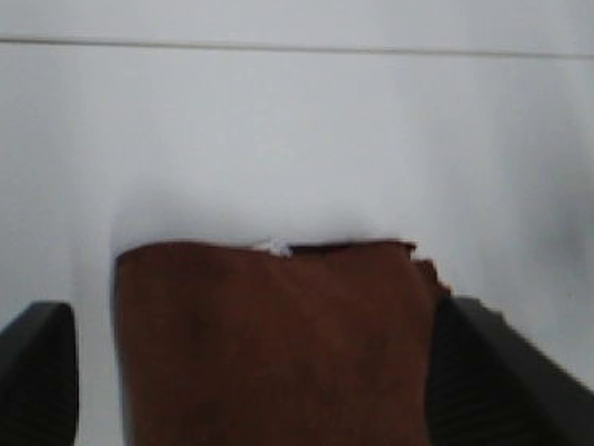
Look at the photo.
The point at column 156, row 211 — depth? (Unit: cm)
The point at column 156, row 211 sits 36.4 centimetres from the camera.
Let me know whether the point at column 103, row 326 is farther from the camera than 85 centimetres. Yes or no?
No
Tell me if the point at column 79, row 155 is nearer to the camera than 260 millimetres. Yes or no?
No
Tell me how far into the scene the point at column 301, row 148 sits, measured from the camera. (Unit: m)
From the lens, the point at column 301, row 148 is about 0.409 metres away.
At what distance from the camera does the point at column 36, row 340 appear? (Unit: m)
Measured from the camera, the point at column 36, row 340 is 0.101 metres away.
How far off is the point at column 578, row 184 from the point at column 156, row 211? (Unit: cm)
A straight line from the point at column 156, row 211 to the point at column 578, row 184 would be 26.9 centimetres long.
